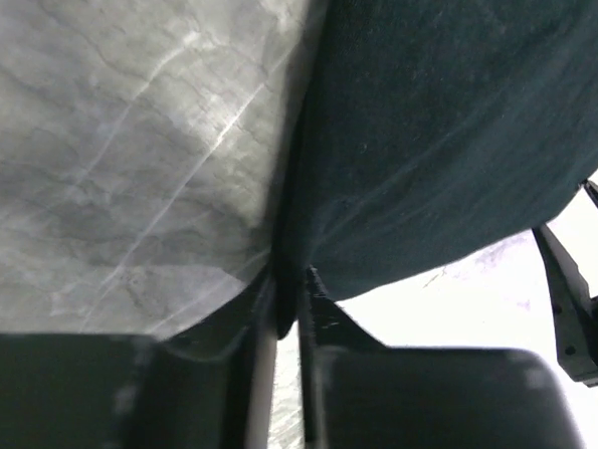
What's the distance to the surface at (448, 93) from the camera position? About 0.137 m.
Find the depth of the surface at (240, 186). About 0.114 m.
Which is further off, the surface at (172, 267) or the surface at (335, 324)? The surface at (172, 267).
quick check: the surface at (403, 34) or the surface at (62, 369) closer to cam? The surface at (62, 369).
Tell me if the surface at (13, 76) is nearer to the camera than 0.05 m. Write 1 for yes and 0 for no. 0
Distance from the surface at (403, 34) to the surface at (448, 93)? About 0.038 m.
